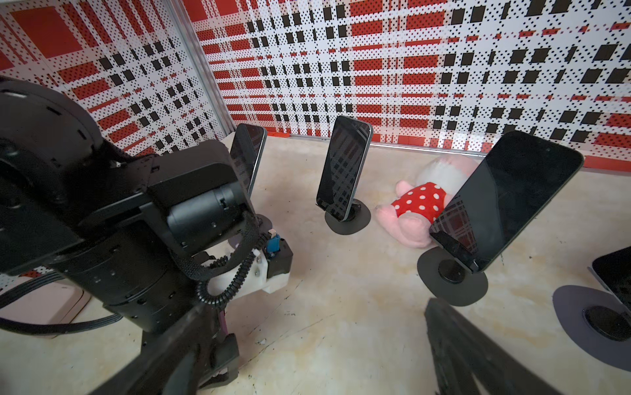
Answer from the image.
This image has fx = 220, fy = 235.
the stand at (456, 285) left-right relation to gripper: Right
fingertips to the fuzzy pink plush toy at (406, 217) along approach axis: 18.9 centimeters
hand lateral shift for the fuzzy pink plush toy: Right: 12.1 centimeters
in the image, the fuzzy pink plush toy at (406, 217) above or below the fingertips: Above
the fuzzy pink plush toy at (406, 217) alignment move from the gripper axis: Right: 12.1 centimeters; down: 7.4 centimeters
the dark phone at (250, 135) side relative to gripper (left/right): Left
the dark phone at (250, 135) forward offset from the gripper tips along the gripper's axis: 31.7 centimeters
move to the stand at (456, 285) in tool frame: Right: 18.8 centimeters; down: 15.1 centimeters; forward: 14.8 centimeters
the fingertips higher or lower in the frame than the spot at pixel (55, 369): Higher
